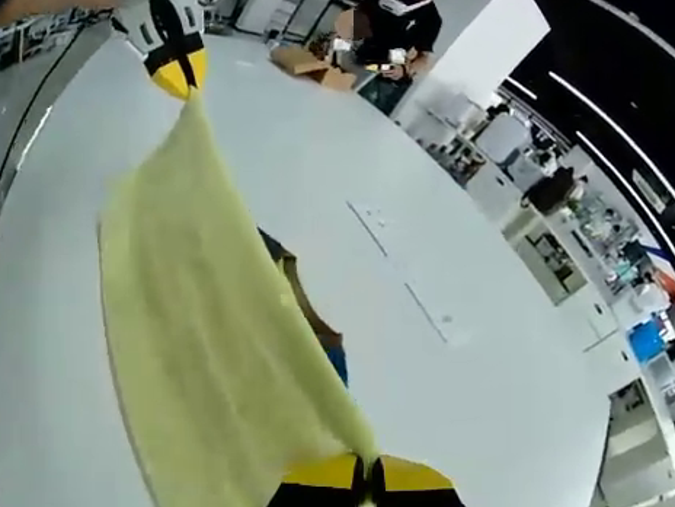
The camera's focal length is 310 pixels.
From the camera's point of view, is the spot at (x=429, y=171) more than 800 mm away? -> yes
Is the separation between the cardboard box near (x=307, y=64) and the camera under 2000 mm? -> yes
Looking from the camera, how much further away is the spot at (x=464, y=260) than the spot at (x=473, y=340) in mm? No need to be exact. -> 177
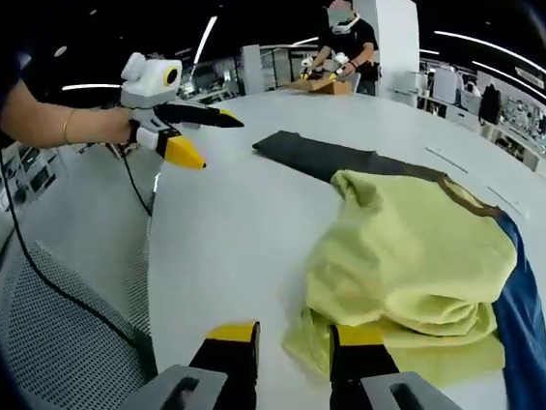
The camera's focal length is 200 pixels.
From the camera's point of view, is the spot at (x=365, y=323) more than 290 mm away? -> no
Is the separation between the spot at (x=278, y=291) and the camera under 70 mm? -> no
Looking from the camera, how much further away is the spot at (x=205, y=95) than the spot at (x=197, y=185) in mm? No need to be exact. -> 4088
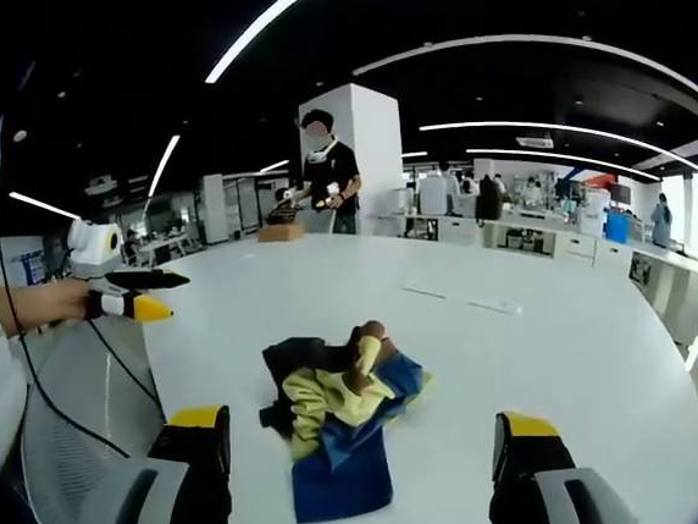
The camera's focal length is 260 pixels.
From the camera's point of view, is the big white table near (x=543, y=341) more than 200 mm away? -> yes
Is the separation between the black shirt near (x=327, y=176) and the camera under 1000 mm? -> no
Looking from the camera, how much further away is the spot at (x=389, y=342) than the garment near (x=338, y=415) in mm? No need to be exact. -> 69
